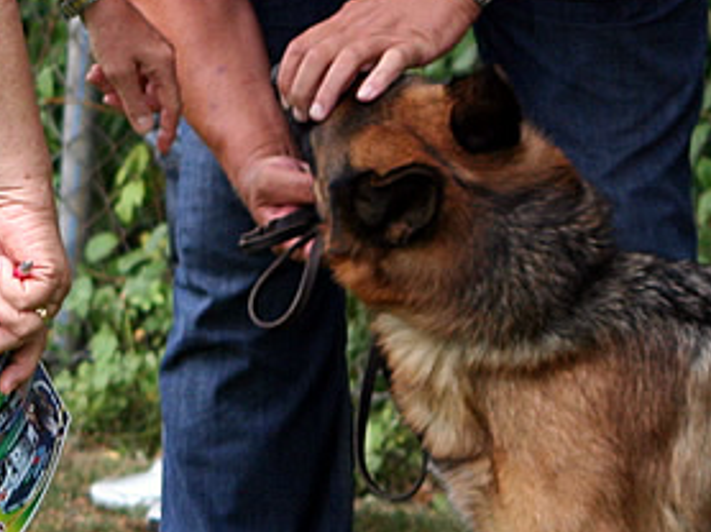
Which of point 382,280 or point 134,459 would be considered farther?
point 134,459

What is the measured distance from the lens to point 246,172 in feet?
23.2

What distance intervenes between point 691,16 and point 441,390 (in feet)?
3.47

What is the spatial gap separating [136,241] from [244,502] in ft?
30.2

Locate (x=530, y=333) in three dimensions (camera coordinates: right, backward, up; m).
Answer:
(0.29, -6.76, -0.11)

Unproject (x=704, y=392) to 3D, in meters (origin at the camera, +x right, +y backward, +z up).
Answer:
(0.58, -6.92, -0.21)

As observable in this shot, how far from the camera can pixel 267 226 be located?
22.1 feet

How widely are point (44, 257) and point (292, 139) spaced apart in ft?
7.80

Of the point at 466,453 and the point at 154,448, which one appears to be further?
the point at 154,448

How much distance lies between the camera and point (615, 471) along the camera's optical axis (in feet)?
22.0

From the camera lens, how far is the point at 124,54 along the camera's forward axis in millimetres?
6533

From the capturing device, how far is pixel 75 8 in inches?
240

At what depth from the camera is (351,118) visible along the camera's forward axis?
6.60 metres

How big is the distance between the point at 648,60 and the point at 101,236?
30.3ft

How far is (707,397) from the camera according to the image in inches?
273

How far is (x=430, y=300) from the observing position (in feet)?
22.1

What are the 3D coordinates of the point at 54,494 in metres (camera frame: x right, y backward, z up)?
(-1.08, -14.86, -0.82)

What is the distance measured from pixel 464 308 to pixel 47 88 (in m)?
10.1

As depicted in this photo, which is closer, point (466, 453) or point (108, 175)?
point (466, 453)

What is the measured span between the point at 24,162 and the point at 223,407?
306 centimetres

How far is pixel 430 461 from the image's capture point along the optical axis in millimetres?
7015
